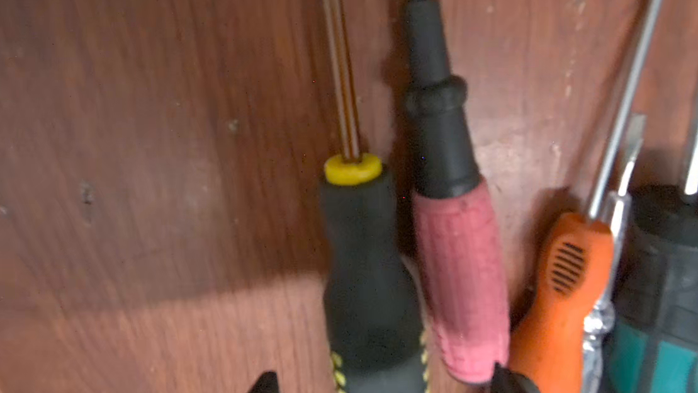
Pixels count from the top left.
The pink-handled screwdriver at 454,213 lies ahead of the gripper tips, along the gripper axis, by 2 centimeters.
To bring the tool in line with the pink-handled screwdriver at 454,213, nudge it right.
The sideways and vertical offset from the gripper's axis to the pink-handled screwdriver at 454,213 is 2 centimeters to the right and 3 centimeters up.
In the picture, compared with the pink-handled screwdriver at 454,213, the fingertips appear lower.
